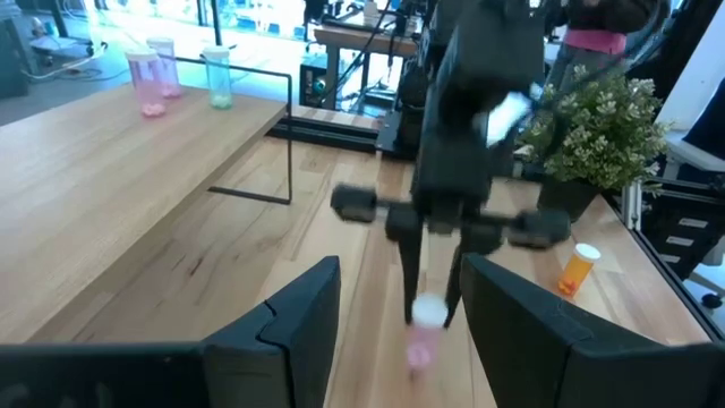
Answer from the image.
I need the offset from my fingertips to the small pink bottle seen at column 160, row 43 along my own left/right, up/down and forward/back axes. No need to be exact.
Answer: 23 cm left; 9 cm up; 33 cm forward.
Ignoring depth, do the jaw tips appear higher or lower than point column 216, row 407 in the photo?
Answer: Higher.
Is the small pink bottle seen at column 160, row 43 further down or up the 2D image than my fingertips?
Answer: Up.
